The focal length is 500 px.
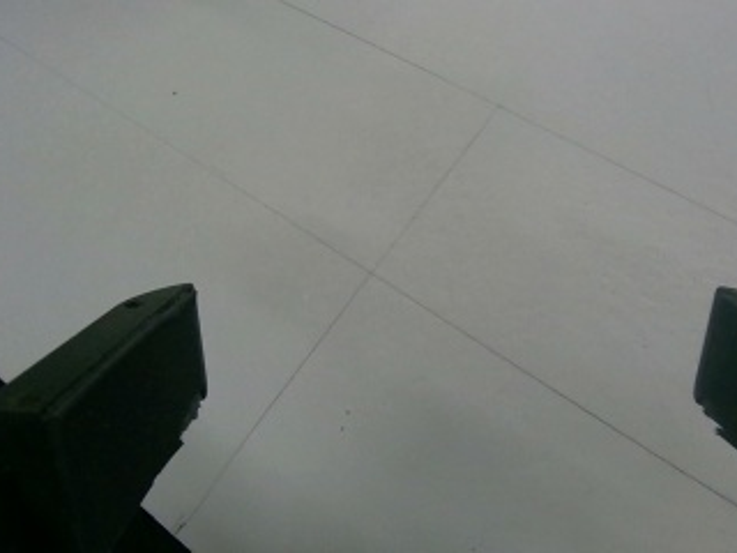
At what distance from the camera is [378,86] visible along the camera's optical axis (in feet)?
0.732

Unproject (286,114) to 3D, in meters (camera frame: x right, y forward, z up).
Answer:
(-0.036, 0.223, 0.071)

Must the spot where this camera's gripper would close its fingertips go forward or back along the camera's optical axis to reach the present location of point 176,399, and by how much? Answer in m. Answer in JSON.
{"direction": "back", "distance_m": 0.027}

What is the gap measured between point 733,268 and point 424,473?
135 millimetres

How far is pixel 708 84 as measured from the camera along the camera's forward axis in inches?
8.05

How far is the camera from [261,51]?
0.238m

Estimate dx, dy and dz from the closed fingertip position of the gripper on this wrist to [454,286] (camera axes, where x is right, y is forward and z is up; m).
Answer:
(0.016, 0.073, 0.003)

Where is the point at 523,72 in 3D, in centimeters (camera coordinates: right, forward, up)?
(6.9, 21.7, 9.1)

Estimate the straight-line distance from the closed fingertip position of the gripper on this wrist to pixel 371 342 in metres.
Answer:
0.073

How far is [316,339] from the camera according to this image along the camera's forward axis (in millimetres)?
183

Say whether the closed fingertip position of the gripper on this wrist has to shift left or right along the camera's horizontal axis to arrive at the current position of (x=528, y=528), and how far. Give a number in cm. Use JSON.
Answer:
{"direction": "right", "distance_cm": 3.4}

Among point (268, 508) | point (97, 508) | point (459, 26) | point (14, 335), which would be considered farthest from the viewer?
point (459, 26)

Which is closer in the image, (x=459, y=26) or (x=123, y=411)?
(x=123, y=411)

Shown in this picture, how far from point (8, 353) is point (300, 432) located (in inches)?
4.57

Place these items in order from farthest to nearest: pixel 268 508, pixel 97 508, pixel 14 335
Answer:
1. pixel 14 335
2. pixel 268 508
3. pixel 97 508

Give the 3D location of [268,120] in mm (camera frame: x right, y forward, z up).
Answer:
(-43, 222, 68)

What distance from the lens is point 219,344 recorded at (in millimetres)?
187

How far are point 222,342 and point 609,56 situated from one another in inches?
8.02

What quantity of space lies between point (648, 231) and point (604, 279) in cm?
2.7

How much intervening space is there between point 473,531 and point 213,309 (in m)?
0.119

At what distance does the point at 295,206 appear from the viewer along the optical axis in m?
0.205

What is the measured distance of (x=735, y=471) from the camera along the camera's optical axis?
0.151m

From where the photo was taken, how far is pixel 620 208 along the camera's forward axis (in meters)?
0.188

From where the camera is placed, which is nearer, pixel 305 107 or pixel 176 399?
pixel 176 399

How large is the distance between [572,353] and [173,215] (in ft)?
0.537

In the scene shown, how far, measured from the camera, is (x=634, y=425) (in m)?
0.160

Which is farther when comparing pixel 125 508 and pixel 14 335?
pixel 14 335
